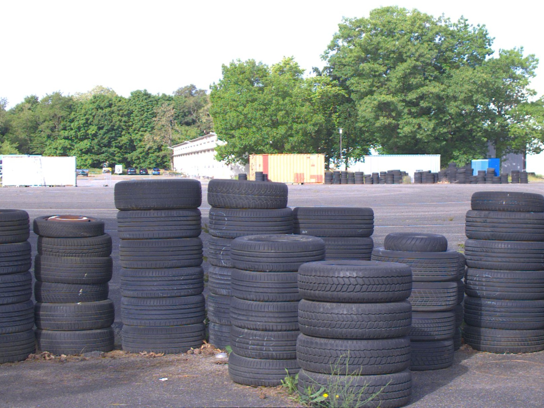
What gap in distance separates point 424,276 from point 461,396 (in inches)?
35.7

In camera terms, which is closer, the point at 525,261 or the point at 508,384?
the point at 508,384

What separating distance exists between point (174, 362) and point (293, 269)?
1.75 meters

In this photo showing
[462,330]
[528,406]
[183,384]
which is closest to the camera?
[528,406]

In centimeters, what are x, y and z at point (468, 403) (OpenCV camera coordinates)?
(121, 122, 719)

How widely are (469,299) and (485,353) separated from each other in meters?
0.56

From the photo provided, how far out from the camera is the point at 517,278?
28.7 feet

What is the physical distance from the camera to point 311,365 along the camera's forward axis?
6.70 metres

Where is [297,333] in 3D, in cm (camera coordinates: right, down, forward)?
(16, 80, 731)

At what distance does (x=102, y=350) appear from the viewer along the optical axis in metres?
8.68

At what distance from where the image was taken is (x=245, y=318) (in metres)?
7.48

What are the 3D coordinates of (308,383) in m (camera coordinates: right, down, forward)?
(0.21, 1.04, 6.79)

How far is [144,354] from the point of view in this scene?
8.76 metres

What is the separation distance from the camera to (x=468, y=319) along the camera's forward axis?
29.1ft

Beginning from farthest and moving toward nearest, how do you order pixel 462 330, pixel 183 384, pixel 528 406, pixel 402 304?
pixel 462 330
pixel 183 384
pixel 528 406
pixel 402 304

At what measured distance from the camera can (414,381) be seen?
6.69m

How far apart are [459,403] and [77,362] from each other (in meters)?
2.97

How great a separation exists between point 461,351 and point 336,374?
234 cm

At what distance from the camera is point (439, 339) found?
7.97m

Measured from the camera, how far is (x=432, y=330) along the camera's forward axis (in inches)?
315

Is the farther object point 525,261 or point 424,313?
point 525,261

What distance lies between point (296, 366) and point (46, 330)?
89.8 inches
